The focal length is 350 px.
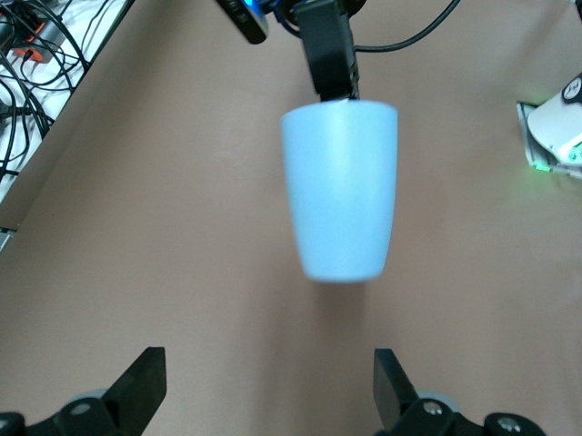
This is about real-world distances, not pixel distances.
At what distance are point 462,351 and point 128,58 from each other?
2.662ft

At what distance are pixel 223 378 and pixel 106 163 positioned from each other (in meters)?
0.40

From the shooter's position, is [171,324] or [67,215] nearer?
[171,324]

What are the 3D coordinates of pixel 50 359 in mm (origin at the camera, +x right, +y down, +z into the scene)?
(-313, 177, 449)

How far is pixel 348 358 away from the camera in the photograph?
1.664 ft

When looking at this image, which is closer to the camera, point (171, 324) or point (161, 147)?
point (171, 324)

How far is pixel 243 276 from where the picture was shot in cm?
53.8

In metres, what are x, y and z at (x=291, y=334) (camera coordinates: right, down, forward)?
(-0.003, 0.164, 0.510)

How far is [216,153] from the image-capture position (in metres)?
0.63

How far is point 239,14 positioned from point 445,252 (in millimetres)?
495

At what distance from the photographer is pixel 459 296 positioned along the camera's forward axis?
1.899 feet

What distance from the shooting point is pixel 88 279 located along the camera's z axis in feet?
1.65

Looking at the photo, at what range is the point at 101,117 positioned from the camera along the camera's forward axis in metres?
0.63

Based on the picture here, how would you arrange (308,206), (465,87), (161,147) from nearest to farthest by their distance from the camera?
(308,206) < (161,147) < (465,87)

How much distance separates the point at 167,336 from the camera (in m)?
0.48

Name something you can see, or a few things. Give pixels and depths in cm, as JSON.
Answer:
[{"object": "cup", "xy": [341, 191], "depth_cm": 27.0}]

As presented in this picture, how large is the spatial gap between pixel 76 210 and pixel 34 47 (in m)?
0.37

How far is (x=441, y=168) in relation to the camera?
0.70m
